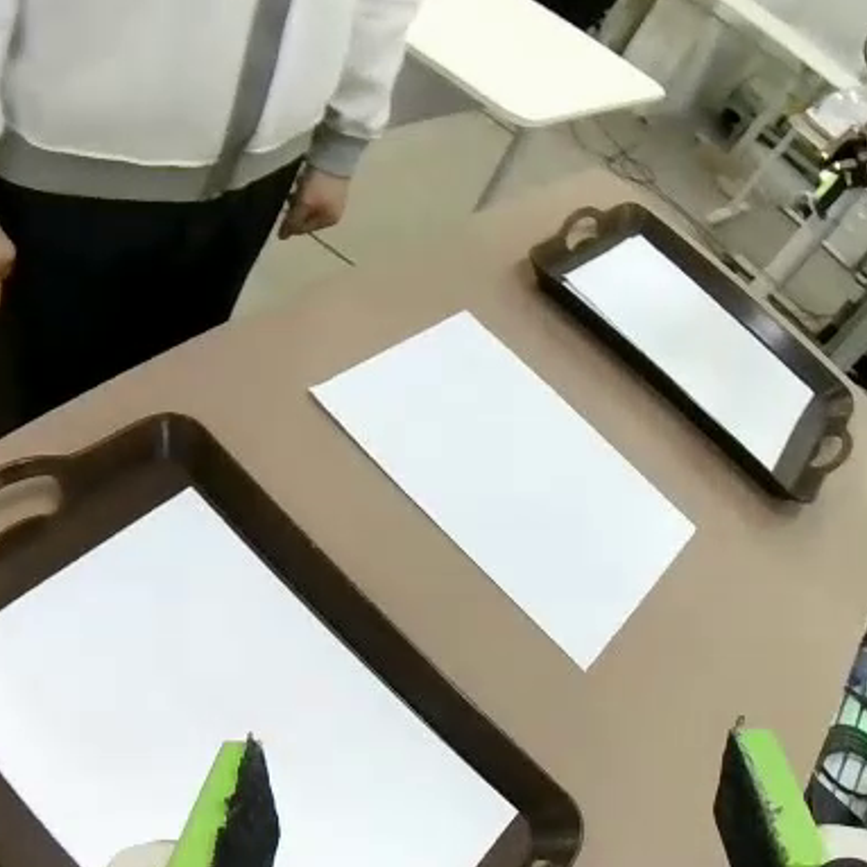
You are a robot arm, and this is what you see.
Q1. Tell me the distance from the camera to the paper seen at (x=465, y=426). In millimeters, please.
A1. 666 mm.

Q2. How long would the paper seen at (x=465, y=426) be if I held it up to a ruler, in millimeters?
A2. 294 mm.

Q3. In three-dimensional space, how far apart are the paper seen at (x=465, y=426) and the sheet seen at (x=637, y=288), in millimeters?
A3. 357 mm.

